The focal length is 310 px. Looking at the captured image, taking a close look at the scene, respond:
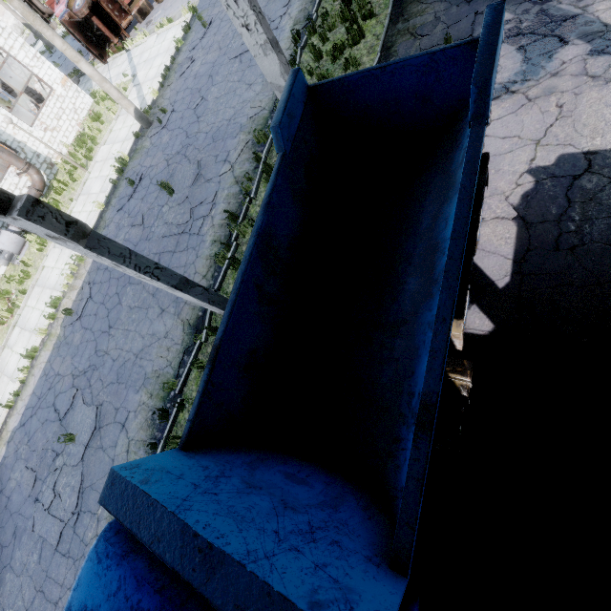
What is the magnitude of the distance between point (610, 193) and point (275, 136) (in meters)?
5.61

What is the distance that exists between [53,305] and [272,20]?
48.1 ft

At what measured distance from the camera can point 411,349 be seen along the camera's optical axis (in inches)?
151

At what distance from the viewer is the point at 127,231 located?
40.0 feet

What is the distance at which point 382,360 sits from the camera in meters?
4.16

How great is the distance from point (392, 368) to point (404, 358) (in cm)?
22

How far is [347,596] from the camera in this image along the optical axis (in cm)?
211

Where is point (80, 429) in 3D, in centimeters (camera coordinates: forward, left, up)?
(946, 696, -383)

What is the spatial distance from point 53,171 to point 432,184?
22.9 m

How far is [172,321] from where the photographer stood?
9188 mm

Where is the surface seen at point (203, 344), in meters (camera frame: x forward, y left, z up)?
(8.28, 2.76, -1.05)

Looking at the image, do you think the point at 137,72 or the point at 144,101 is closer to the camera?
the point at 144,101

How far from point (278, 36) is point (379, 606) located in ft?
51.5

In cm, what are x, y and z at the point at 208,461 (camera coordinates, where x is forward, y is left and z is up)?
(360, 114, -184)

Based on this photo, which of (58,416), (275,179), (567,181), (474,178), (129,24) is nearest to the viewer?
(474,178)

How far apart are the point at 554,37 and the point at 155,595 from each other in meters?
11.1

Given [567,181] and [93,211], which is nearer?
[567,181]

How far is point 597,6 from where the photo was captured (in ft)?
20.5

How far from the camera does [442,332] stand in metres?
2.82

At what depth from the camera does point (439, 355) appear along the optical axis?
277 centimetres

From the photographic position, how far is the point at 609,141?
5348 mm

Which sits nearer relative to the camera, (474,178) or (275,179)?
(474,178)

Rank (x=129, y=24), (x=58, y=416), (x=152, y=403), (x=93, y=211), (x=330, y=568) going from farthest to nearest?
(x=129, y=24)
(x=93, y=211)
(x=58, y=416)
(x=152, y=403)
(x=330, y=568)
